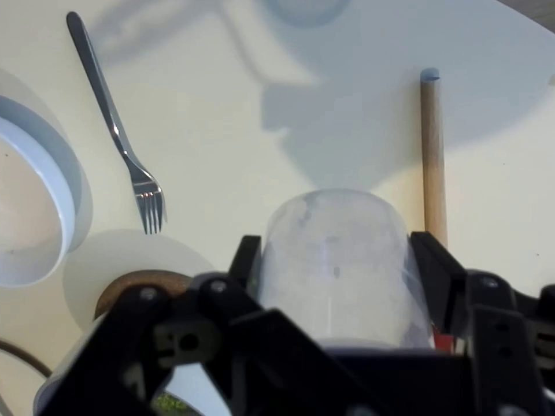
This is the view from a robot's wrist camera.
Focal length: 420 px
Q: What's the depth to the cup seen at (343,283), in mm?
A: 146mm, roughly.
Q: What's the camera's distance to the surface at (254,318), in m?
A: About 0.098m.
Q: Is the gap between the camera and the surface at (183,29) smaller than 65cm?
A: Yep
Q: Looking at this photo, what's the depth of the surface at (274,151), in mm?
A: 357mm or so.
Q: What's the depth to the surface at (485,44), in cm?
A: The surface at (485,44) sits about 30.0cm away.
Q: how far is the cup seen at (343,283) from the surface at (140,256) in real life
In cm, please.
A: The distance is about 32.9cm.
